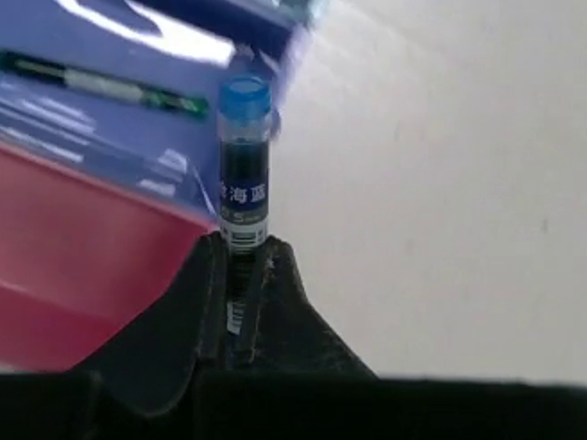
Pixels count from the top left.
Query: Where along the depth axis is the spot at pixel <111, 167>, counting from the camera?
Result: approx. 29.6cm
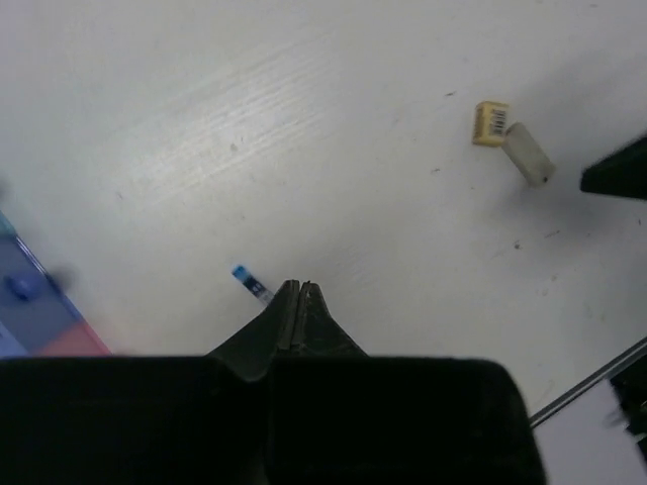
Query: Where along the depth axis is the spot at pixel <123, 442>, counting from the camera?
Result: approx. 3.0cm
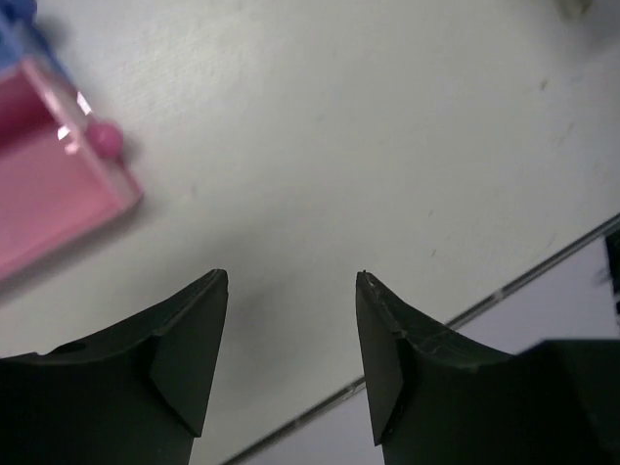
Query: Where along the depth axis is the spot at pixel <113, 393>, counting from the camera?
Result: approx. 6.3cm
